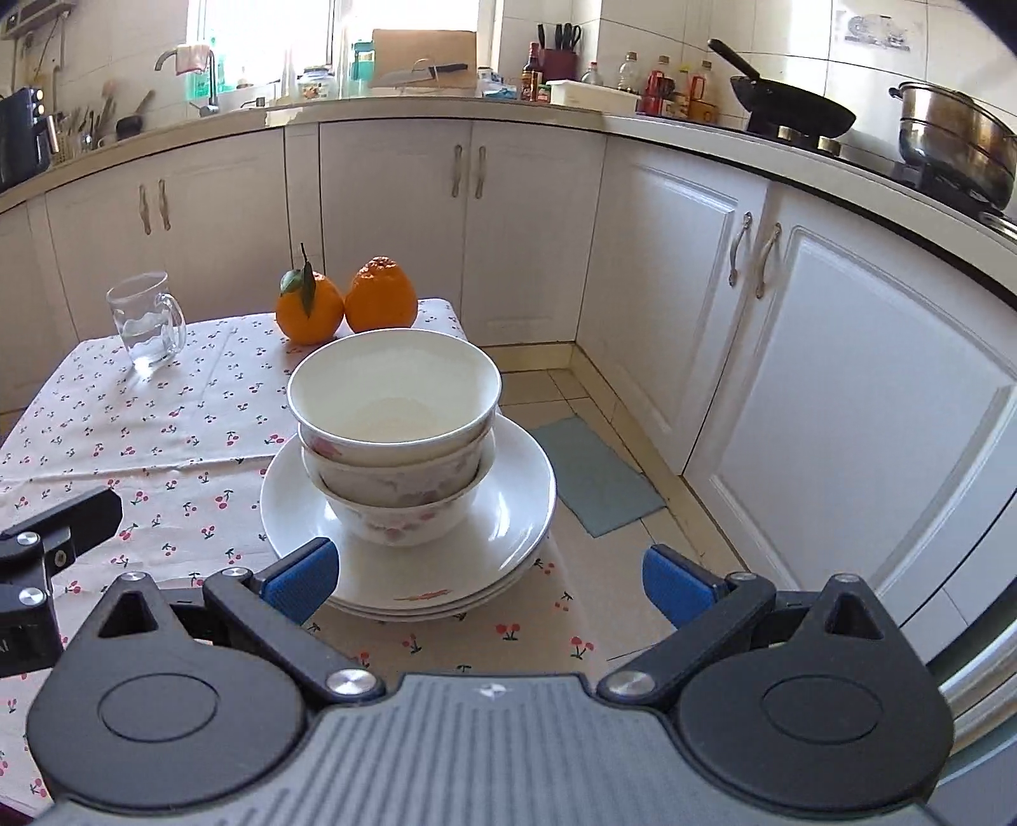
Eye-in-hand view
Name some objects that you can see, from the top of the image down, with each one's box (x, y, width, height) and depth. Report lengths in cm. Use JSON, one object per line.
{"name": "wooden cutting board", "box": [371, 29, 106, 60], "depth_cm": 110.9}
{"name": "black frying pan", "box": [707, 39, 149, 99], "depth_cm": 64.4}
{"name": "sauce bottle", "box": [519, 41, 24, 61], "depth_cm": 123.5}
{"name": "knife block", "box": [542, 49, 36, 34], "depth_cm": 121.7}
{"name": "sauce bottle", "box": [617, 51, 25, 44], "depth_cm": 110.7}
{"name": "sauce bottle", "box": [641, 55, 34, 61], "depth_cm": 112.3}
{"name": "sauce bottle", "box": [688, 60, 24, 42], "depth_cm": 112.7}
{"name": "sauce bottle", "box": [674, 64, 16, 55], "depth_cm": 113.0}
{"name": "orange fruit", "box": [275, 254, 70, 91], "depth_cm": 45.3}
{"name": "orange fruit", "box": [345, 257, 73, 75], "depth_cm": 46.9}
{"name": "clear glass mug", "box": [106, 272, 80, 104], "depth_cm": 41.0}
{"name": "white bowl", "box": [287, 328, 214, 139], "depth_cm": 27.8}
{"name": "white plate", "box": [261, 416, 295, 198], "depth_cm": 29.3}
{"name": "white bowl", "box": [298, 424, 193, 84], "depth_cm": 22.4}
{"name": "white bowl", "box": [302, 432, 194, 114], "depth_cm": 24.0}
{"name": "white plate", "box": [328, 546, 214, 77], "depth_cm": 22.5}

